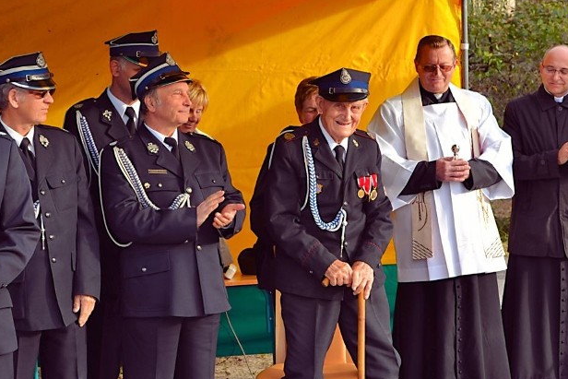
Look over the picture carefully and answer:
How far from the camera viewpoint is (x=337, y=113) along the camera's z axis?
4789 millimetres

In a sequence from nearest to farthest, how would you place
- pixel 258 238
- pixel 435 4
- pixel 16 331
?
pixel 16 331
pixel 258 238
pixel 435 4

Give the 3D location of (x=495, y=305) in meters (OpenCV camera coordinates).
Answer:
(1.08, 0.59, 5.67)

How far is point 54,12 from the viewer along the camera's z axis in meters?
6.29

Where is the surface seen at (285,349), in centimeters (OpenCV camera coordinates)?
(1, 72, 499)

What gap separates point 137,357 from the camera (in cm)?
457

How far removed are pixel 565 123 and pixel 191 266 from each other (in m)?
2.41

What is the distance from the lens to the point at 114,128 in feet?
16.9

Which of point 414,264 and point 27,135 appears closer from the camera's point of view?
point 27,135

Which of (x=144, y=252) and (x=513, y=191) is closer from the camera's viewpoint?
(x=144, y=252)

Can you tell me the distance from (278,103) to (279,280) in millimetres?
1992

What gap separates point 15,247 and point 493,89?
28.1 feet

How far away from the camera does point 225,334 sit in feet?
21.6

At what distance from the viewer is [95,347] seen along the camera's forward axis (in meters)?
5.17

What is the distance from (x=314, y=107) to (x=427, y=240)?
0.87 metres

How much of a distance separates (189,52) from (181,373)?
7.88 ft

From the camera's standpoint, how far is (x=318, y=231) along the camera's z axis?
4774mm

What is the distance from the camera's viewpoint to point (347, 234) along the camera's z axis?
188 inches

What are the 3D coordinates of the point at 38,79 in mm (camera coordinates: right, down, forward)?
(-968, -432, 4391)

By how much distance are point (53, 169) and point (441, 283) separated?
2111mm

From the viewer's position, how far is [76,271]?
447cm

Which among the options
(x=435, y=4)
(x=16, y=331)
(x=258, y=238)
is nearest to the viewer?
(x=16, y=331)

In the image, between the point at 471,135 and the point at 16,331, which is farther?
the point at 471,135
